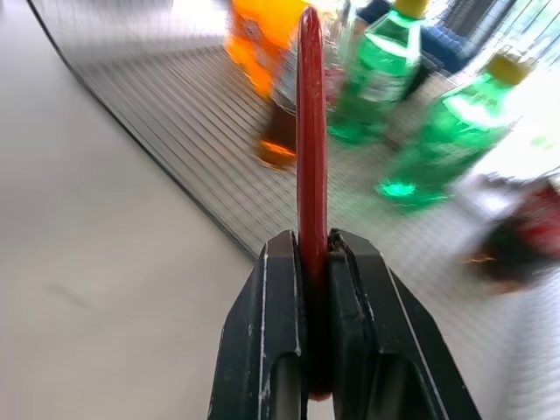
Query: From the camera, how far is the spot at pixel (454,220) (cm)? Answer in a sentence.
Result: The spot at pixel (454,220) sits about 35.7 centimetres away.
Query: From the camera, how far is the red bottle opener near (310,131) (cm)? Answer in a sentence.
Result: The red bottle opener near (310,131) sits about 8.3 centimetres away.
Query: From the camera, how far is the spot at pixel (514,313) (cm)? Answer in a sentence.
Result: The spot at pixel (514,313) sits about 30.3 centimetres away.
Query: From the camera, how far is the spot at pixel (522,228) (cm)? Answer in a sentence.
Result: The spot at pixel (522,228) sits about 26.1 centimetres away.
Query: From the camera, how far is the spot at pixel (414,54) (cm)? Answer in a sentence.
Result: The spot at pixel (414,54) sits about 29.9 centimetres away.
